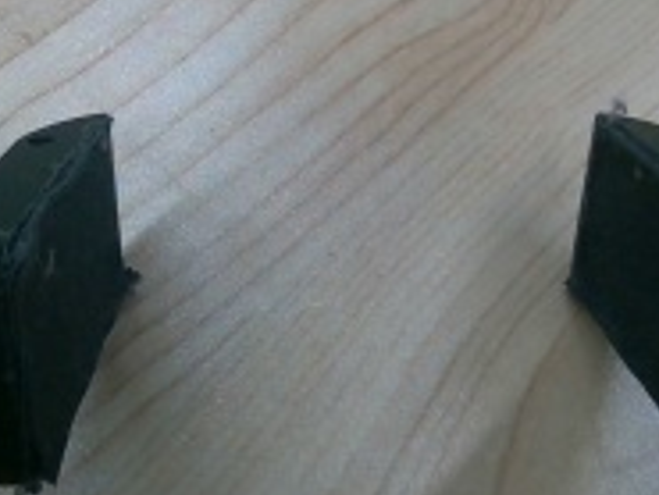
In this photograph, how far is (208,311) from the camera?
105 mm

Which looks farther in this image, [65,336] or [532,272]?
[532,272]

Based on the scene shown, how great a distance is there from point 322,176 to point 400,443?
39mm

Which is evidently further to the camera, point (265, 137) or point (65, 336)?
point (265, 137)

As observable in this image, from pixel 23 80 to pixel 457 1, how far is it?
0.071 m

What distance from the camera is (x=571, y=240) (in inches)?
4.38

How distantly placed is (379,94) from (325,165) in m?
0.015

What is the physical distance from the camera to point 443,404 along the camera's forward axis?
0.102 m

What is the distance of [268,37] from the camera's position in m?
0.121

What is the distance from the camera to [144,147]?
11.3 cm

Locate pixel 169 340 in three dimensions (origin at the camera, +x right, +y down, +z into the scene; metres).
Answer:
(-0.021, 0.012, 0.103)

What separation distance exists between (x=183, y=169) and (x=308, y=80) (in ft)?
0.079

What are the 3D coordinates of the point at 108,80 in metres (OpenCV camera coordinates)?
(-0.034, -0.026, 0.117)

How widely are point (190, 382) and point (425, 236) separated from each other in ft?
0.124

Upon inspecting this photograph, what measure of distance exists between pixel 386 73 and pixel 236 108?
0.024m

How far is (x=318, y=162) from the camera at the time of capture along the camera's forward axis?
11.4cm

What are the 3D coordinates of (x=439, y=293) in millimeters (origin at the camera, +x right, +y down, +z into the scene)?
(15, 6, 107)

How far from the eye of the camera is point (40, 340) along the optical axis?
0.071 meters

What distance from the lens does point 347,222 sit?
0.362 feet

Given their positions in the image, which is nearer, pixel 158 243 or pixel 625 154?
pixel 625 154

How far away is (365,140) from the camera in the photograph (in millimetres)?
115
